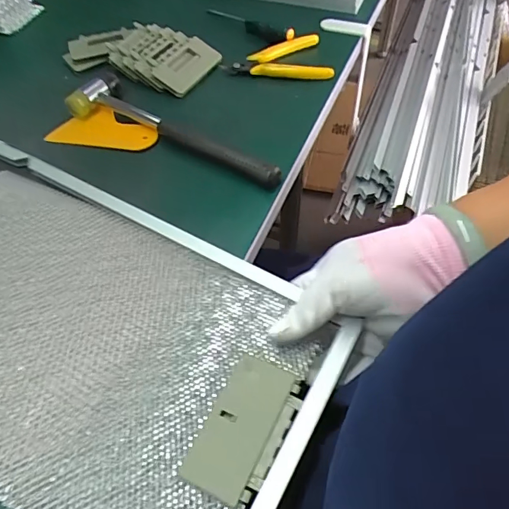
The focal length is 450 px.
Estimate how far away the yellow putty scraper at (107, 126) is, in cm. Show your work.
Edges: (51, 131), (156, 142)
Physical size across the line of sight: about 10.8 cm
Size in pixels = sqrt((156 - 51)^2 + (142 - 131)^2) = 106 px
Distance from the camera = focal length * physical size / size in pixels = 450 * 10.8 / 106 = 45.8 cm
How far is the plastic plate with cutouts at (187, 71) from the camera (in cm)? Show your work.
Edges: (164, 86), (208, 44)
Physical size across the line of sight: about 6.8 cm
Size in pixels = sqrt((208 - 164)^2 + (86 - 44)^2) = 61 px
Distance from the camera = focal length * physical size / size in pixels = 450 * 6.8 / 61 = 50.2 cm
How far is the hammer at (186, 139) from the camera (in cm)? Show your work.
Edges: (68, 94), (281, 172)
Physical size across the line of sight: about 22.2 cm
Size in pixels = sqrt((281 - 68)^2 + (172 - 94)^2) = 227 px
Distance from the camera = focal length * physical size / size in pixels = 450 * 22.2 / 227 = 44.0 cm
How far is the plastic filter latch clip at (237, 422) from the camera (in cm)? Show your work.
Edges: (273, 364), (206, 493)
Physical size across the line of sight: about 9.1 cm
Size in pixels = sqrt((273 - 206)^2 + (493 - 364)^2) = 145 px
Distance from the camera = focal length * physical size / size in pixels = 450 * 9.1 / 145 = 28.2 cm
